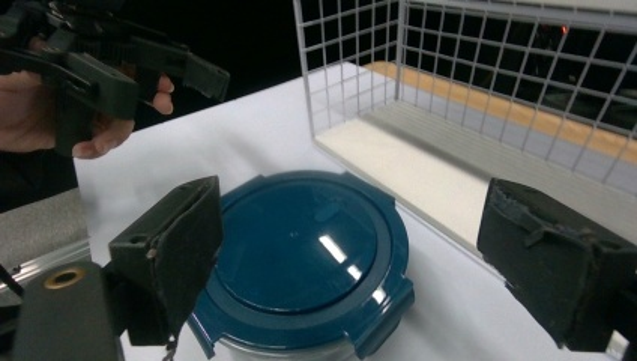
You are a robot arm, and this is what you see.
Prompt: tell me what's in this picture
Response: a round container with a dark teal lid sits on a white table between black gripper jaws, with a white wire rack behind it and a hand holding another black gripper at the upper left.

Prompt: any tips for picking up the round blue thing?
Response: grip both sides and keep it level

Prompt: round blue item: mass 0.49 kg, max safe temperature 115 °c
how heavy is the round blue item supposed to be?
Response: it's listed as 0.49 kg.

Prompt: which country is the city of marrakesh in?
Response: marrakesh is in morocco.

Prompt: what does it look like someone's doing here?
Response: someone seems to be using a pair of grippers to pick up or move a lidded container near a wire rack.

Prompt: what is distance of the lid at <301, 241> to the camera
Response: 8.4 inches

